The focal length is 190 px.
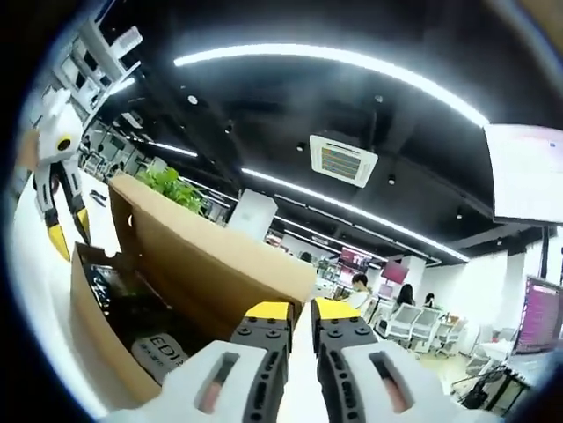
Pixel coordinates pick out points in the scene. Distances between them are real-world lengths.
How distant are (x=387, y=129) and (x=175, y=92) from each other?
369.2cm

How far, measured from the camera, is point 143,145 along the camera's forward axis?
4.214 m

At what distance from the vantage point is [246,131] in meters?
3.015

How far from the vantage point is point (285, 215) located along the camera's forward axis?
531.5 centimetres

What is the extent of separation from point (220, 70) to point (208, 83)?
41.7 cm

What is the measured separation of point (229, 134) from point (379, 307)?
454.7 centimetres

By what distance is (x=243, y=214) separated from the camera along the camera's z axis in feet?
16.689

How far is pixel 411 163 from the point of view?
7.190 ft

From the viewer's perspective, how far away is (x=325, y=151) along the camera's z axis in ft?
8.261

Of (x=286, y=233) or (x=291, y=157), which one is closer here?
(x=291, y=157)

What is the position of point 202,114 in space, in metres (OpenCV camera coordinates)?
(-1.800, -1.971, 2.860)

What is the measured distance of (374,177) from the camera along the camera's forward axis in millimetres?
2842

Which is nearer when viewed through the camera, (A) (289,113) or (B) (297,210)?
(A) (289,113)

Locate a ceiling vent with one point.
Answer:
[342,159]

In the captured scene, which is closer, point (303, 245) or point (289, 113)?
point (289, 113)

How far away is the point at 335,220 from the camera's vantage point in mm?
5071

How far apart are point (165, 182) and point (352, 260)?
10.941 feet

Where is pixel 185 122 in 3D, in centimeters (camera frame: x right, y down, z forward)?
(-252.5, -212.1, 327.9)
